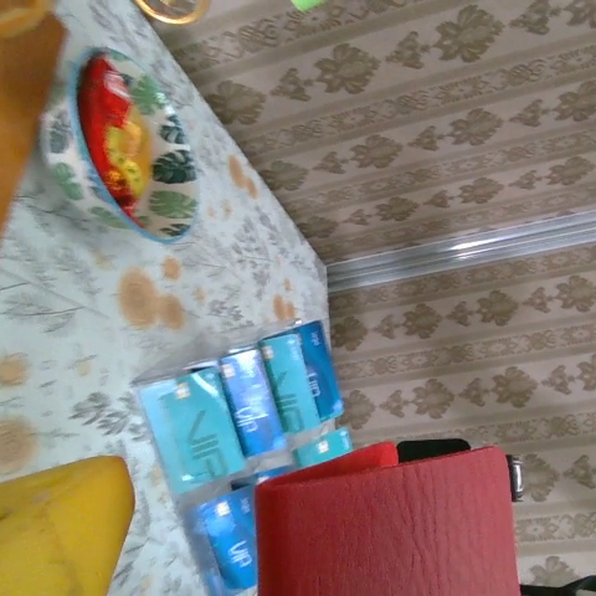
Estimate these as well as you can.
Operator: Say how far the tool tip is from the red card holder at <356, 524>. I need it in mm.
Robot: Approximately 12 millimetres.
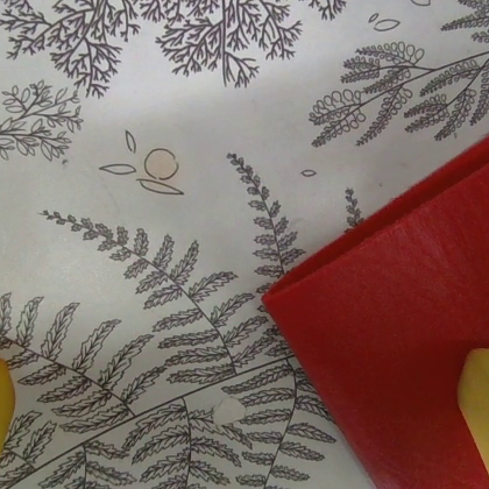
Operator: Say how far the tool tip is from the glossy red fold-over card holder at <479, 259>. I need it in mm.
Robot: Approximately 55 millimetres.
